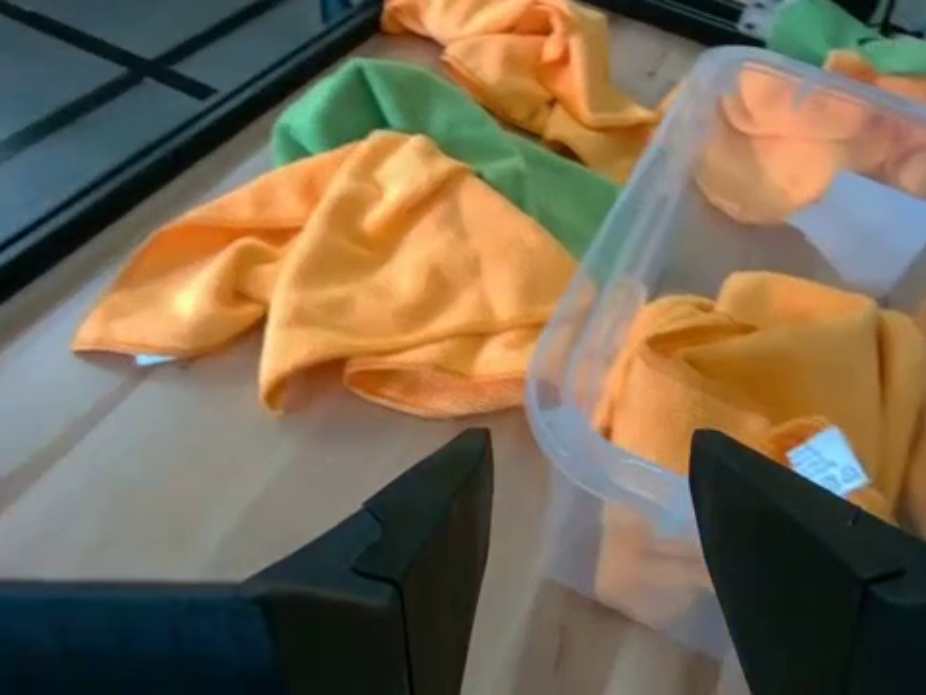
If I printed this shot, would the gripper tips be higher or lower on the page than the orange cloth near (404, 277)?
Lower.
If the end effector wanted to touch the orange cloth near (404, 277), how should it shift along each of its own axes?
0.087 m to the left / 0.022 m down / 0.239 m forward.
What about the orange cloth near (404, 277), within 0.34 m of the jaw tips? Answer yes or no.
Yes.
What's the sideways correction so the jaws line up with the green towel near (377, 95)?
0.117 m to the left.
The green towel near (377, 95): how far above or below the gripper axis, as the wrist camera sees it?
0.074 m up.
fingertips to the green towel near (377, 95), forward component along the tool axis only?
0.333 m.
